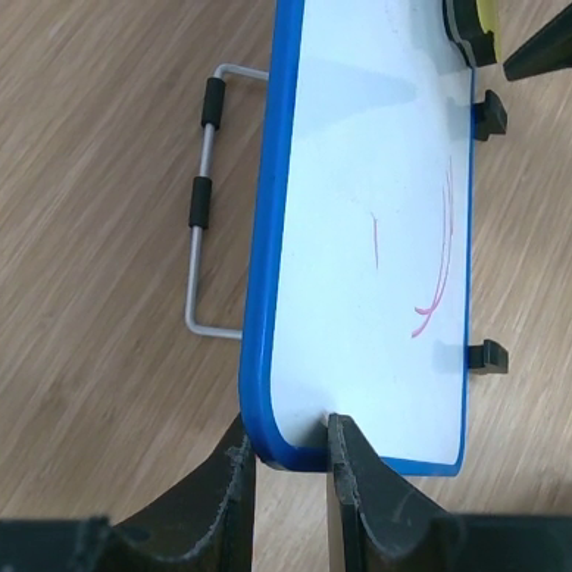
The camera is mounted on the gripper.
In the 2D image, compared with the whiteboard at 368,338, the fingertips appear lower.
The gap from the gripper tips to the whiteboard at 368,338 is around 3.9cm.
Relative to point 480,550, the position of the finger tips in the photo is higher.
